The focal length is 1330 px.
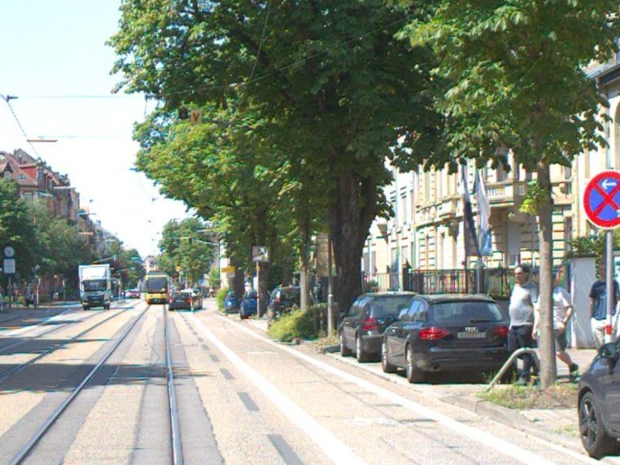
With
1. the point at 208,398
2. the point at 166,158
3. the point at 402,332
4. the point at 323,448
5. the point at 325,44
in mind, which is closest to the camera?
the point at 323,448

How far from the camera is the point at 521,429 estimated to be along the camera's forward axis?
15.1 metres

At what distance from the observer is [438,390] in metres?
20.0

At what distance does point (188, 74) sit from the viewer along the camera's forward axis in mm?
38459

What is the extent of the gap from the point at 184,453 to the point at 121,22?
90.8 ft

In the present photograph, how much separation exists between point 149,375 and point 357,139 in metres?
10.2

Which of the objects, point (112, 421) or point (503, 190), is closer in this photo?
point (112, 421)

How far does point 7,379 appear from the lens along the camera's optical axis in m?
22.3

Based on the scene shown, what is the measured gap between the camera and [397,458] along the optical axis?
11842mm

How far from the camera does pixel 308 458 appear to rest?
11.8 m

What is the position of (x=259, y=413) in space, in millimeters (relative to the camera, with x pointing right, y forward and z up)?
(-617, 15936, -2081)

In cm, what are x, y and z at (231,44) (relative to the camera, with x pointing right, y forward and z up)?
(-220, 3723, 499)

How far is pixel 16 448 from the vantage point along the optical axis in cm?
1254

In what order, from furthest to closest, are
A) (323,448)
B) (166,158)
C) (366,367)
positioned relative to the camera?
1. (166,158)
2. (366,367)
3. (323,448)

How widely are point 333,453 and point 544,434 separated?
3.33 meters

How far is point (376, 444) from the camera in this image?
511 inches

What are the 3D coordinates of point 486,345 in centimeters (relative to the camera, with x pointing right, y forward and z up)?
(286, 2183, -175)

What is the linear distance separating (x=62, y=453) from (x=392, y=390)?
9.05 meters

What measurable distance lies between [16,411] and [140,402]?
1.98 meters

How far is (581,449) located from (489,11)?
5731 millimetres

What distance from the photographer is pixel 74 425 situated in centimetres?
1477

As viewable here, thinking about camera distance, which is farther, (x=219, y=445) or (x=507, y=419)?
(x=507, y=419)

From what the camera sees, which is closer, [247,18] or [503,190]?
[247,18]
